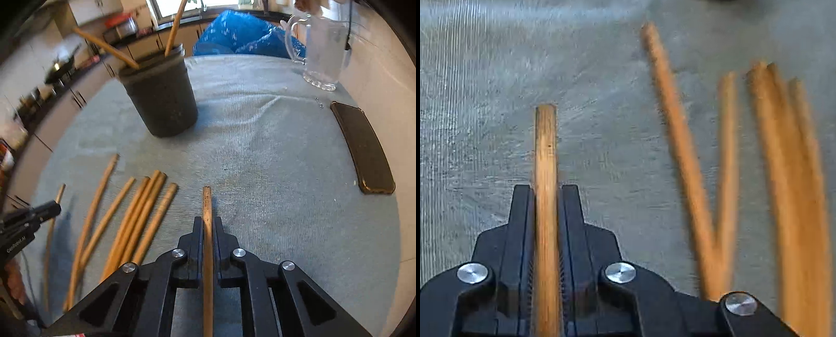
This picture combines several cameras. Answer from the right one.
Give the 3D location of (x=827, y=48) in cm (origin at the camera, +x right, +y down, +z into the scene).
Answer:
(16.2, -8.4, 26.7)

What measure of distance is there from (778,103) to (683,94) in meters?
0.064

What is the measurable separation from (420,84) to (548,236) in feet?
0.347

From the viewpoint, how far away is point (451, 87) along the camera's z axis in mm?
167

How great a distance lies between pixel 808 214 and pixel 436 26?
22.4cm

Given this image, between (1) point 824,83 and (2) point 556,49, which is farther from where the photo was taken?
(1) point 824,83

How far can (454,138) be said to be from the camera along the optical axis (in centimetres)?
15.9

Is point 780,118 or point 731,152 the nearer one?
point 731,152

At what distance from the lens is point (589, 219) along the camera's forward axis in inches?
6.52

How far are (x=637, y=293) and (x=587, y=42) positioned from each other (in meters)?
0.156

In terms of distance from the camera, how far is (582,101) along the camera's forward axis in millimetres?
185

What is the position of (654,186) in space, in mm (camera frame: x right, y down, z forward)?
(12, 8, 181)

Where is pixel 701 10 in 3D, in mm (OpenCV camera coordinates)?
(51, -100, 236)

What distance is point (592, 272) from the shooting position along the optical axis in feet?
0.276

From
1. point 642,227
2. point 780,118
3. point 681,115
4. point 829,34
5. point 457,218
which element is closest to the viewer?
point 457,218

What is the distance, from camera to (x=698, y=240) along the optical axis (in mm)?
173

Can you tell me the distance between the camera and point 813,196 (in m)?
0.204

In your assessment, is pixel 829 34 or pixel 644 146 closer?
pixel 644 146

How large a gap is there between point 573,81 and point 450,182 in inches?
3.08

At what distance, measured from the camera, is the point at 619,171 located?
0.178 meters

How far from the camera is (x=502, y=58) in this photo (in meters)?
0.180

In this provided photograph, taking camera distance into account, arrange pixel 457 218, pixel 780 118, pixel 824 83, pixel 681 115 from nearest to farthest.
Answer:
pixel 457 218
pixel 681 115
pixel 780 118
pixel 824 83

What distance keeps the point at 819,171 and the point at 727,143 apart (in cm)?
6.6
